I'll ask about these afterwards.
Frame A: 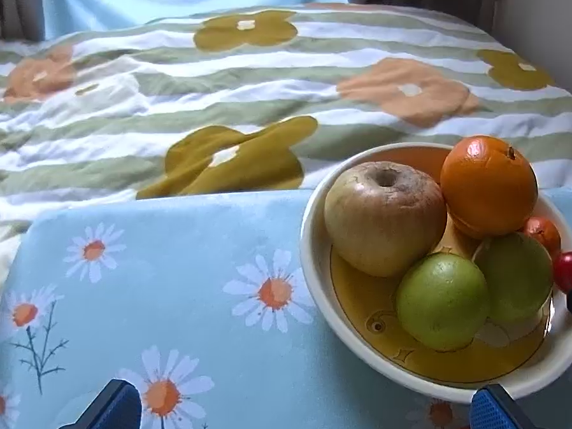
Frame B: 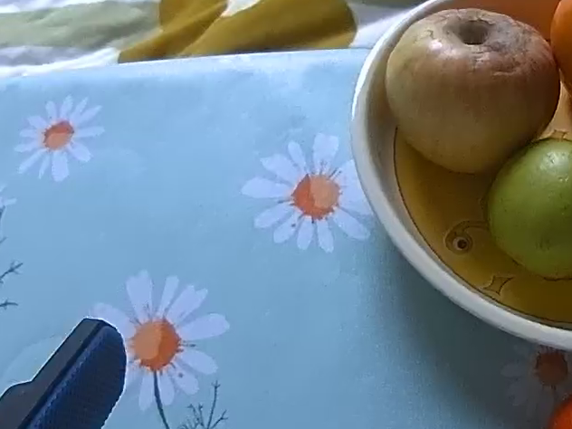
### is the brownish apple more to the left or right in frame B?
right

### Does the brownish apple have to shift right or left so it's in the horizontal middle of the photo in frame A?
left

